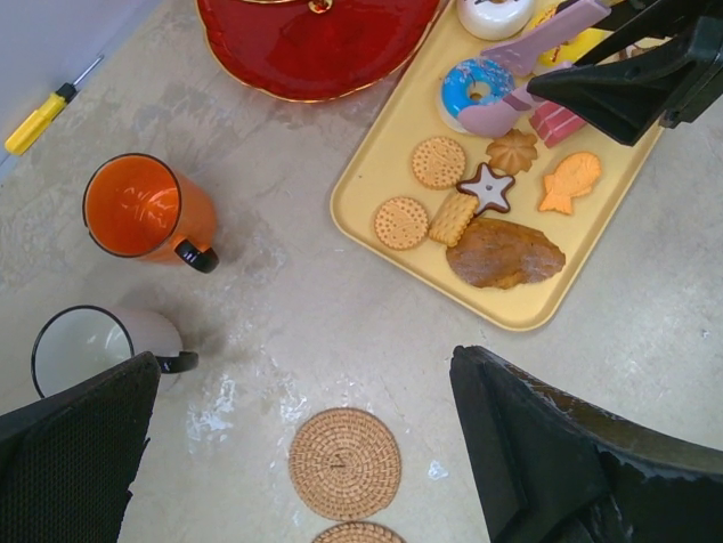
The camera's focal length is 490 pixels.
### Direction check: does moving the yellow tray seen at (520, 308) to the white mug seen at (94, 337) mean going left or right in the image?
left

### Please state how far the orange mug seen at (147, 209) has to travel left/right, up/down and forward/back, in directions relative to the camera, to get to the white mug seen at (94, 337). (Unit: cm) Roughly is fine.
2cm left, 12cm down, 6cm back

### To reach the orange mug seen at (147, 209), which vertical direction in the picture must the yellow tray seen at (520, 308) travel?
up

